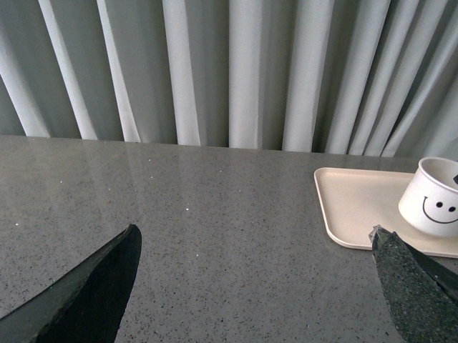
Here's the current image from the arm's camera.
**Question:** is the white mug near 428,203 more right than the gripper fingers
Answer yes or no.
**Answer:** Yes

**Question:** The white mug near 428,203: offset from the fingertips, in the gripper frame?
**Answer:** Right: 10.7 in, down: 6.4 in and forward: 9.7 in

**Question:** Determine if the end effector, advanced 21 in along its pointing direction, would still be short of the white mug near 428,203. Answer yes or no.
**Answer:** No

